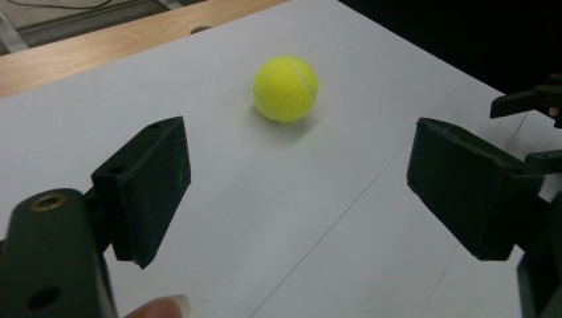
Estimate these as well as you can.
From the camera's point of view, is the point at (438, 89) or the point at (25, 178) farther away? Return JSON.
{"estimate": "point at (438, 89)"}
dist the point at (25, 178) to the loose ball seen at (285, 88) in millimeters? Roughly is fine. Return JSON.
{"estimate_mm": 226}
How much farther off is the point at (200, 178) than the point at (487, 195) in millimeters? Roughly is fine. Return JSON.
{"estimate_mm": 180}
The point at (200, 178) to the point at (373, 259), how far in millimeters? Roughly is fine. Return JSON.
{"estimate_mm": 161}
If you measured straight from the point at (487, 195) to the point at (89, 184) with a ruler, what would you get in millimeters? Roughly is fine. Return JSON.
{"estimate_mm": 262}
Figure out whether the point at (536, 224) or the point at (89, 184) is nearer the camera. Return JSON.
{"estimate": "point at (536, 224)"}
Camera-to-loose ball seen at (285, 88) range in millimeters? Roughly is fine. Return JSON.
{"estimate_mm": 268}
